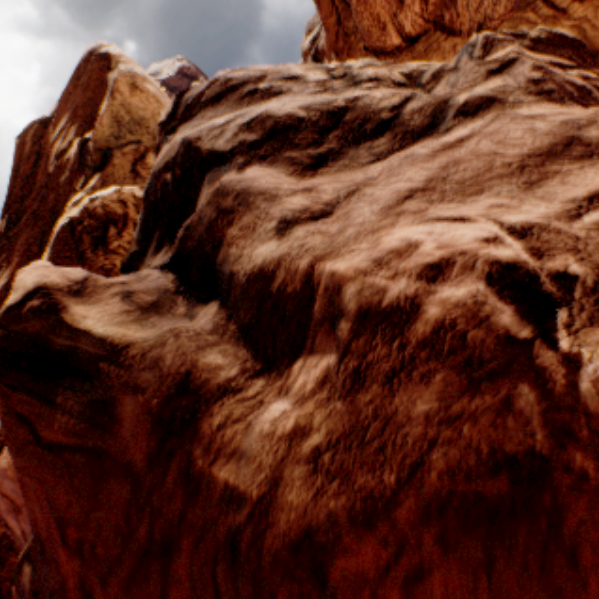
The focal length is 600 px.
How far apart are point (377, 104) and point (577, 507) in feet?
29.9

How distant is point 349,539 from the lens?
17.8 ft

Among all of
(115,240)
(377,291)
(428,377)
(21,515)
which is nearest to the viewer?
(428,377)

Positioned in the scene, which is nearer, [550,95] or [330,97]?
[550,95]

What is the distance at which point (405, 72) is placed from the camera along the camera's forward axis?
13.6 metres

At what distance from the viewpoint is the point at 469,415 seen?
5.05 meters

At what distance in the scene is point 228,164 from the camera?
11008 millimetres

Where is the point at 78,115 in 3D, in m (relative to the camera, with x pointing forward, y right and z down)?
(27.62, -9.43, -7.96)

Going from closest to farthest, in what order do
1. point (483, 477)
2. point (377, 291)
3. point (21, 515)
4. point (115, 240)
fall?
point (483, 477)
point (377, 291)
point (21, 515)
point (115, 240)

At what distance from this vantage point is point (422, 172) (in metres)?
8.06

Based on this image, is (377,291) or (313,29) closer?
(377,291)

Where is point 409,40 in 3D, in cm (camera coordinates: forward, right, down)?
(3023, 567, -1298)

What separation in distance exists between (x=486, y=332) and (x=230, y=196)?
5.40 m

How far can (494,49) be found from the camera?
1306 cm

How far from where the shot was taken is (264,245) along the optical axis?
8.33 m

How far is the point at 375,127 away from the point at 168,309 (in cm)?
502

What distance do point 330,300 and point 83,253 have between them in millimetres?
17677

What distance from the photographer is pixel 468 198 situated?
23.3 feet

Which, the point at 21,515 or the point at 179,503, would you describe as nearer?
the point at 179,503

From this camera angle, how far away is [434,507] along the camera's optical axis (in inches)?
197

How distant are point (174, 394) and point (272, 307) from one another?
1713 mm

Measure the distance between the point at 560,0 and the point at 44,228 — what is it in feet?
87.5

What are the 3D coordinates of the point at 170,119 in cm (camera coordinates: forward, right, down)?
(1389, -278, -398)
